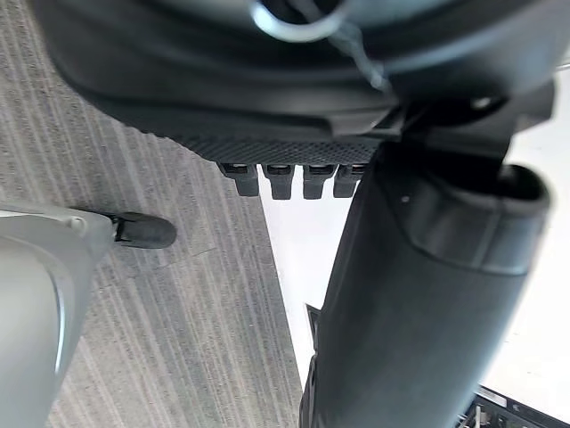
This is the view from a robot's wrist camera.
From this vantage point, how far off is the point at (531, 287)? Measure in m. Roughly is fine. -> 0.31 m.
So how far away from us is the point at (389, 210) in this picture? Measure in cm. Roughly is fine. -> It's about 5 cm away.
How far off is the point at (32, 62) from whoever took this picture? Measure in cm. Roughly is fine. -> I'd say 43 cm.
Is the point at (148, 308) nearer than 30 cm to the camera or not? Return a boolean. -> False
